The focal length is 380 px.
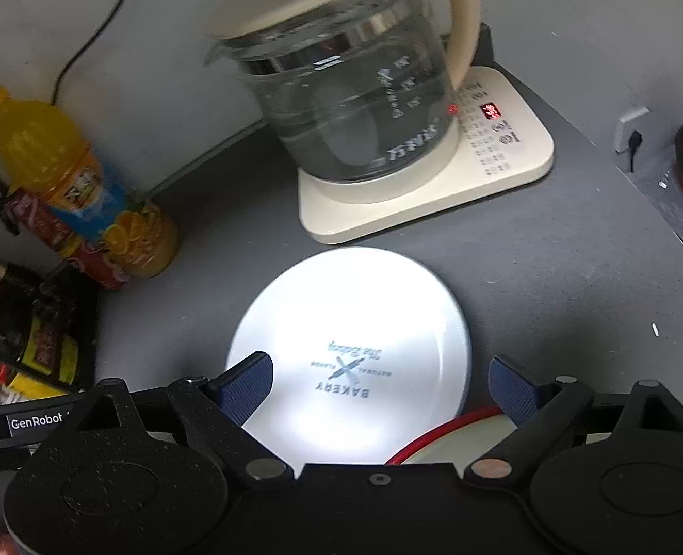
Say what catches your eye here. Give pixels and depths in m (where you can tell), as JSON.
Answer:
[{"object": "red-rimmed dish", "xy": [452, 433], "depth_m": 0.143}, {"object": "glass kettle", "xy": [348, 95]}]

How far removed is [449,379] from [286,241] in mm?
203

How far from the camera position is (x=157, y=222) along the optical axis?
1.277ft

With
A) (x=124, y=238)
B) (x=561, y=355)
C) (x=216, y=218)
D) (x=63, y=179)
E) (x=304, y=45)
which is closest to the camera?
(x=304, y=45)

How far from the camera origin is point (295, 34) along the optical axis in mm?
180

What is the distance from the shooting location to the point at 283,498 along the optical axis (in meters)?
0.052

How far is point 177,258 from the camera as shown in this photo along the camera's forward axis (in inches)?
16.25

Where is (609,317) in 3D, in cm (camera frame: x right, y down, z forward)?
(17.7, 2.9, 20.9)

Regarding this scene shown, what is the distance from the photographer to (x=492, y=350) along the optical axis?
235mm

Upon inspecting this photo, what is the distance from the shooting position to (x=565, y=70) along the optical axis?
0.419 m

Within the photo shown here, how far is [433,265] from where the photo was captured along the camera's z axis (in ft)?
0.928

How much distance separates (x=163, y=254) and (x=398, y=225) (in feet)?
0.871

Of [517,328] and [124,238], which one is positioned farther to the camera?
[124,238]

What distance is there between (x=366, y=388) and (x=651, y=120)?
74.7cm

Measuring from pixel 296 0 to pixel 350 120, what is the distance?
0.086 meters

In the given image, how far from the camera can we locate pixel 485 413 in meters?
0.144

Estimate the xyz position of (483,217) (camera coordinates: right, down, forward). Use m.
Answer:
(0.111, -0.047, 0.284)
